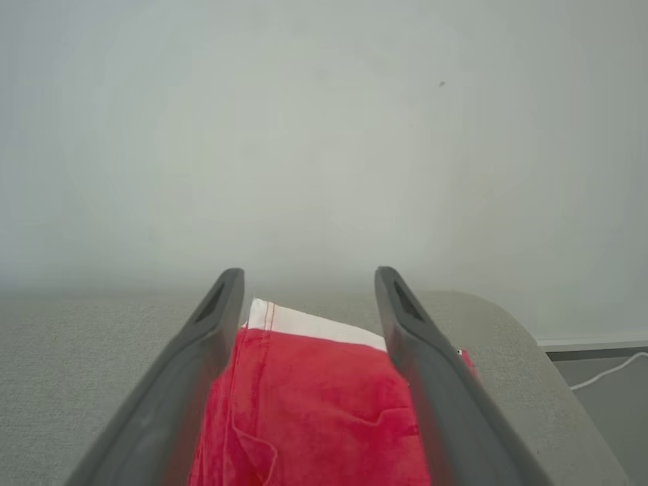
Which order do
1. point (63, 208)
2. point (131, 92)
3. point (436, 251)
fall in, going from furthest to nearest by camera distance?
point (436, 251)
point (63, 208)
point (131, 92)

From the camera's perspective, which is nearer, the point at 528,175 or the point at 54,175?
the point at 54,175

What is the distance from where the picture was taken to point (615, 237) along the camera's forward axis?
0.549 meters

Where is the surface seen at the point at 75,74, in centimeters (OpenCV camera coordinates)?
(-24.4, -16.6, 31.5)

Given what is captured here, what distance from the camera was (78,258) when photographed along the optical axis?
45.5cm

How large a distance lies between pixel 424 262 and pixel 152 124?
426 mm

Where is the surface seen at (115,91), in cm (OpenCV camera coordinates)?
(-21.2, -15.5, 33.1)

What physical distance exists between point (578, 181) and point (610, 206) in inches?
3.67

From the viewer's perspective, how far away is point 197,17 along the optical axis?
30.1 centimetres

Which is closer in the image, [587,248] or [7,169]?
[7,169]

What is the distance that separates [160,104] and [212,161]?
0.260ft

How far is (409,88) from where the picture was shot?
36.9 centimetres

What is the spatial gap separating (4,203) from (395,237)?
512 mm

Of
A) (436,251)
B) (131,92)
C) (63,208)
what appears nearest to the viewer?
(131,92)

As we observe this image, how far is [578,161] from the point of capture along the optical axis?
45.0 cm

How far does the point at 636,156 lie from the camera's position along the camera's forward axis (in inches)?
17.89

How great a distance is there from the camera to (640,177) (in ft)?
1.574

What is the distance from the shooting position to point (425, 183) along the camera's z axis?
0.451m

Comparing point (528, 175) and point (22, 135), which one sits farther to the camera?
point (528, 175)

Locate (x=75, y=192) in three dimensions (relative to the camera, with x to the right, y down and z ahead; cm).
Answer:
(-30.0, -6.1, 39.3)

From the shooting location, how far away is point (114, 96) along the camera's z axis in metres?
0.333

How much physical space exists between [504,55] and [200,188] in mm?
380

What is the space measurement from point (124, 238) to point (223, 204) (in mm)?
146
